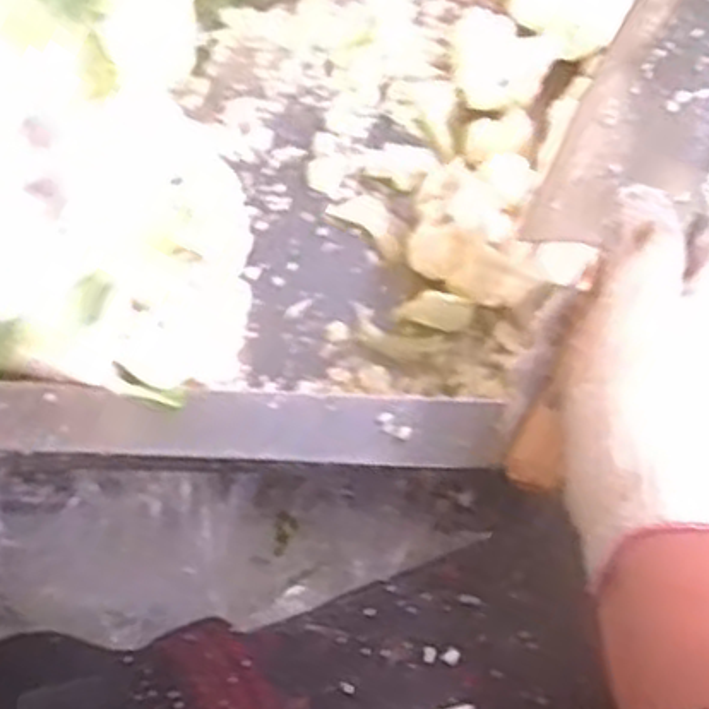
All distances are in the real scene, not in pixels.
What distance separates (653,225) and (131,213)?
226 mm

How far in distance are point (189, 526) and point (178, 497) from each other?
18 mm

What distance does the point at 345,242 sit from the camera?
0.589m

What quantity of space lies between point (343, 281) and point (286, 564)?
0.182 metres

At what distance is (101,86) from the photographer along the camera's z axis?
1.652ft

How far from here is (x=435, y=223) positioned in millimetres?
563

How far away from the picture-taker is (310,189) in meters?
0.600

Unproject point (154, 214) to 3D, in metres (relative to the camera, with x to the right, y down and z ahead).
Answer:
(-0.091, -0.063, 0.506)

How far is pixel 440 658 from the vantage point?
15.80 inches

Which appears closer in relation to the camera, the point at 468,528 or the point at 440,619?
the point at 440,619

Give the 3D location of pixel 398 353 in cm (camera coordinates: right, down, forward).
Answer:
(2.2, 0.0, 56.0)

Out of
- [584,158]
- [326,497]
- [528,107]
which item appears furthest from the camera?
[326,497]

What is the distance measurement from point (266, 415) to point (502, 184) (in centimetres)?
16.6

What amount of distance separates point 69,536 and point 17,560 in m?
0.035

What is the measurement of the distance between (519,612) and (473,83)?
31.6 cm

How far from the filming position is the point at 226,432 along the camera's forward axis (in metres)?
0.479

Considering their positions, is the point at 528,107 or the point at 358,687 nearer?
the point at 358,687

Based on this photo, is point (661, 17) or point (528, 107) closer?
point (661, 17)

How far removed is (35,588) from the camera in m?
0.663

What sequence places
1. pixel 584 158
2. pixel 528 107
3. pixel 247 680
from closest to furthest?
pixel 247 680
pixel 584 158
pixel 528 107

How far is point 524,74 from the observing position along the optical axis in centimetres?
60.9

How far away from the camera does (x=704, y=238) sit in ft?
1.467

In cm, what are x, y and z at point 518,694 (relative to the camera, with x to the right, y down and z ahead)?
(5.8, 12.2, 39.3)
